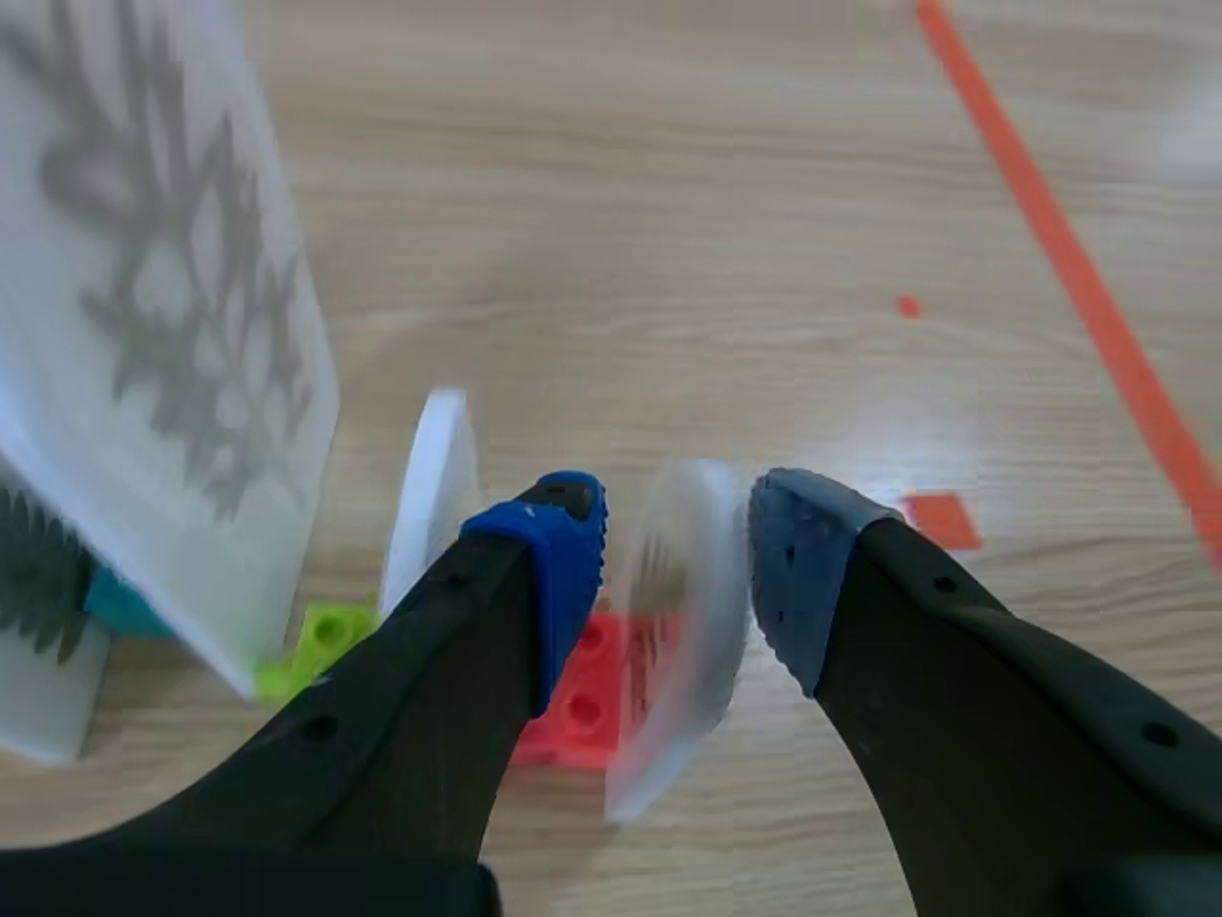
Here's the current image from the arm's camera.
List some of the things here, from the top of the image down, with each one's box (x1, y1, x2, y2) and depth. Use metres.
white card with leaf print: [0, 458, 111, 766]; 0.151 m
green toy block: [256, 604, 376, 705]; 0.172 m
red toy block: [510, 613, 626, 770]; 0.153 m

